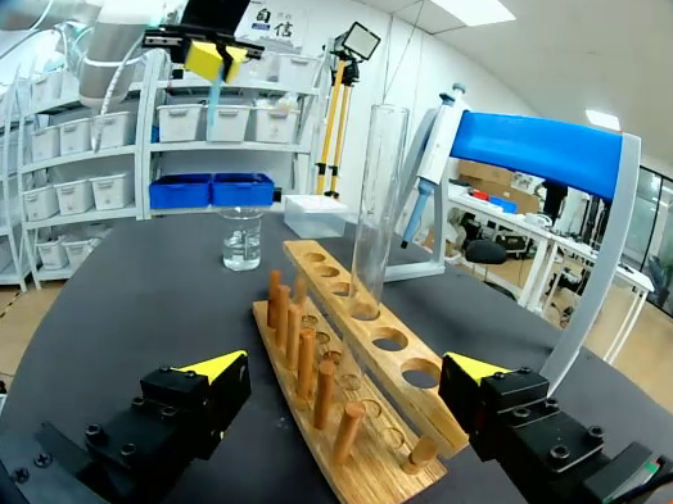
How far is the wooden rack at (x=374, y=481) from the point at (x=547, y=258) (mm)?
1815
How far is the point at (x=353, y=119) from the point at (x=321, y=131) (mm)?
802
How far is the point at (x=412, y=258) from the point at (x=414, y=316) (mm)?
210
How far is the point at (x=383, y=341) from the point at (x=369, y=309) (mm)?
125
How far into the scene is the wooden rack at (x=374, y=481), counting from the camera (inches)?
4.6
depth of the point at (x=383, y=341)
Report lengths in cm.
27.2
